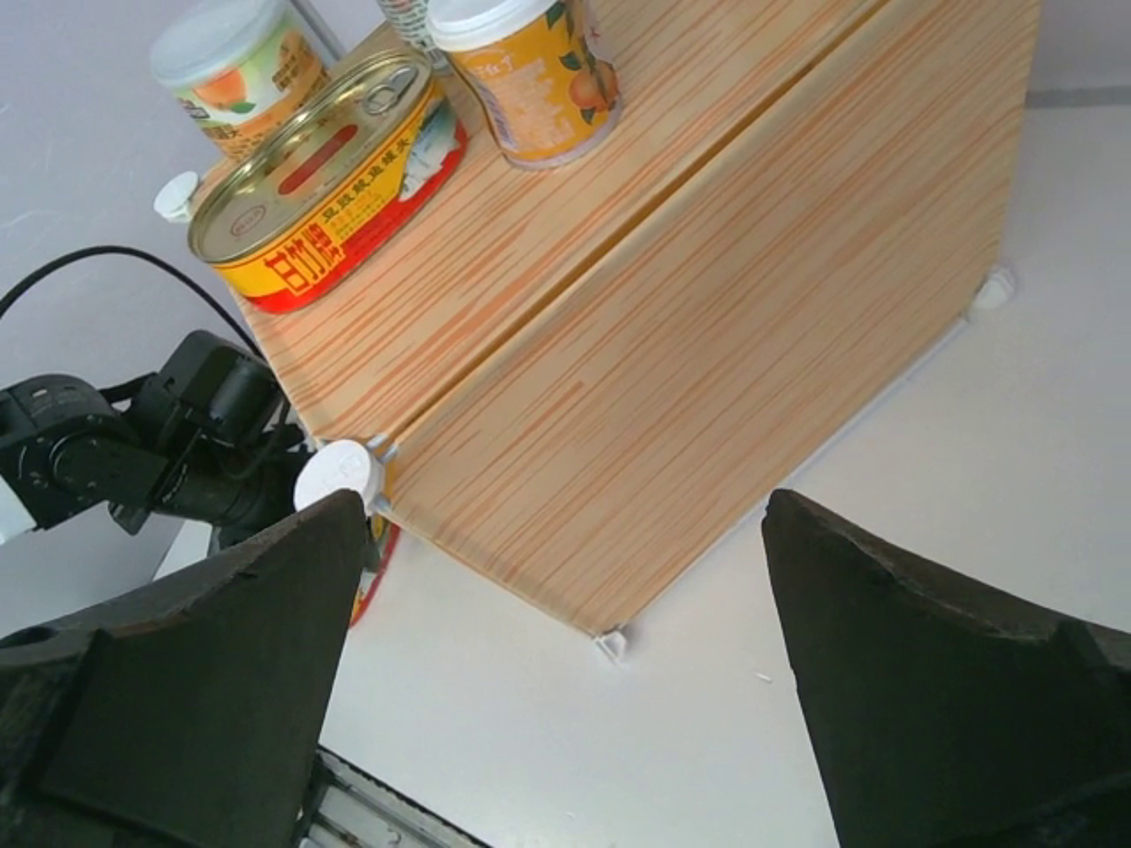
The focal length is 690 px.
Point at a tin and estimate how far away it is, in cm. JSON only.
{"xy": [343, 175], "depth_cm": 31.0}
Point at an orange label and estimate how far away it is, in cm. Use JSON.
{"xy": [543, 87], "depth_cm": 28.9}
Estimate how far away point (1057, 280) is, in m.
0.52
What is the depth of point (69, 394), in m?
0.40
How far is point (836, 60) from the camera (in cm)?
28.8
